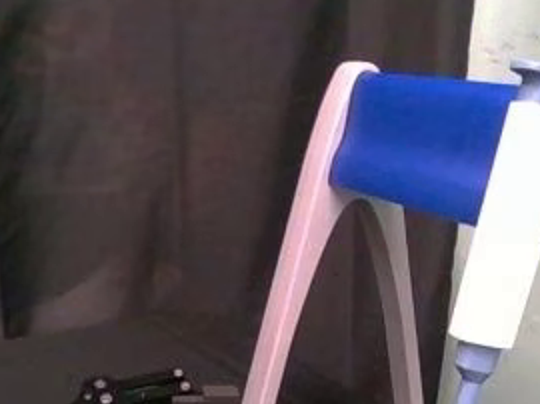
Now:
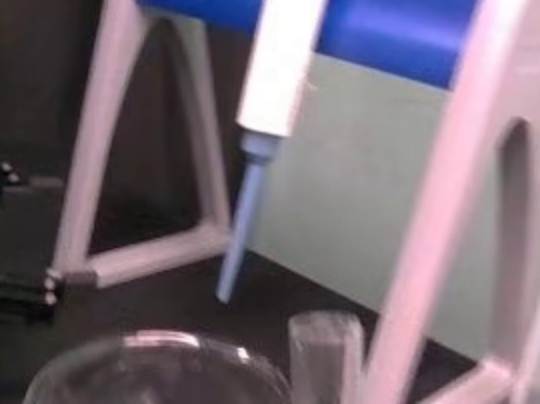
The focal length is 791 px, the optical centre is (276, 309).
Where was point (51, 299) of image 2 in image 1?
out of view
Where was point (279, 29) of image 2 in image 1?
[504, 224]
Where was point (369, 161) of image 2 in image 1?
out of view
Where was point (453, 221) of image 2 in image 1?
out of view
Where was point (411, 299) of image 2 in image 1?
out of view
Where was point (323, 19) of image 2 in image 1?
out of view
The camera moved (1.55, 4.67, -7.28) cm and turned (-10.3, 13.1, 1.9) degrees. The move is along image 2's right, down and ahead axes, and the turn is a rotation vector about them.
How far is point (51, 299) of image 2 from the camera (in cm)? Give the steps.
Same point in image 1: out of view, so can't triangulate
Depth by eye: about 40.5 cm
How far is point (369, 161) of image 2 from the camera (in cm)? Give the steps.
Same point in image 1: out of view, so can't triangulate
Depth by eye: about 95.2 cm
